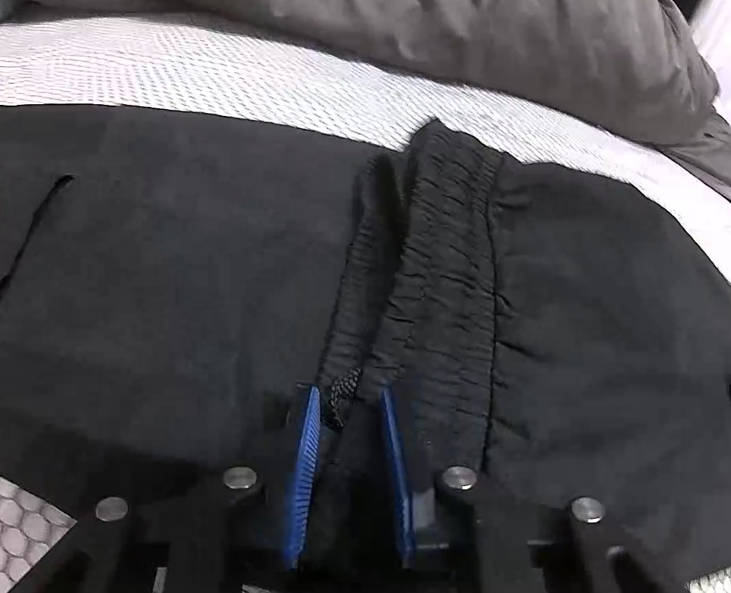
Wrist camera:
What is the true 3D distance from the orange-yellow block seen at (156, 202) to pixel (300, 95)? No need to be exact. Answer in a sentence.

No orange-yellow block in view, so I can't say.

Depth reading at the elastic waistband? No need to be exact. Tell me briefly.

Maybe 17 cm.

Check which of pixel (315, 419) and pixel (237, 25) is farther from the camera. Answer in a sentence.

It's pixel (237, 25).

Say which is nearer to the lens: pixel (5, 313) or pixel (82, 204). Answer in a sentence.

That's pixel (5, 313).

